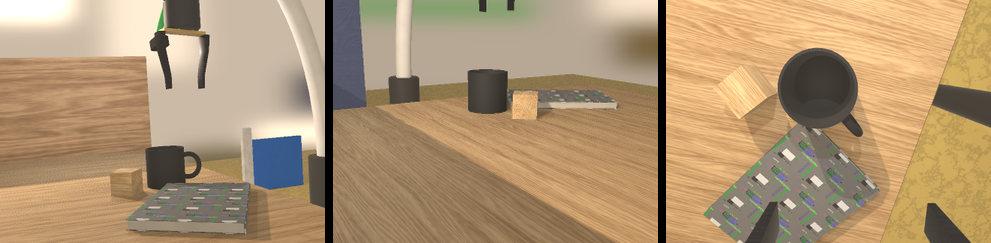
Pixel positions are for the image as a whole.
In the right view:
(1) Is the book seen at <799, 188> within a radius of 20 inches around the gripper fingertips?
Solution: Yes.
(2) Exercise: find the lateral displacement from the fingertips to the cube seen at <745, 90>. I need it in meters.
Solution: Left: 0.114 meters.
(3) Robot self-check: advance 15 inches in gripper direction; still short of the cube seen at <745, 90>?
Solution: No.
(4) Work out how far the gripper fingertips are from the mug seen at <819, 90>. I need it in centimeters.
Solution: Approx. 20.5 centimeters.
